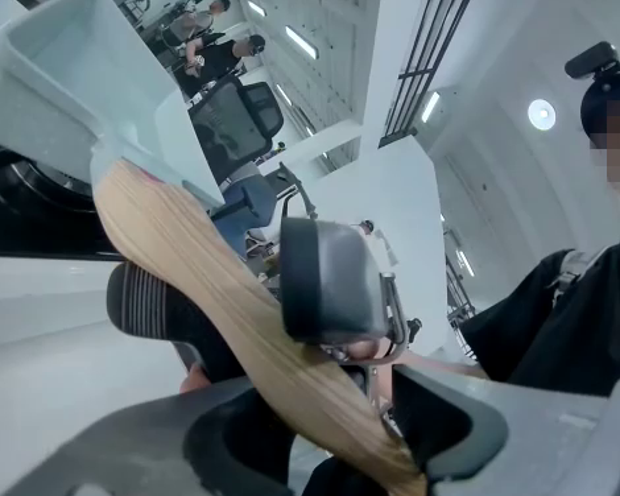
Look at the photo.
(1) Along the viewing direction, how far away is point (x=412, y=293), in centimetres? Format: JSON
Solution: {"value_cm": 321.7}
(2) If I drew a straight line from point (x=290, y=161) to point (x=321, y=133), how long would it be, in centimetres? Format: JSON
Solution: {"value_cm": 62.8}
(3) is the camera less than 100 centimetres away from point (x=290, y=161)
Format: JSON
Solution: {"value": false}
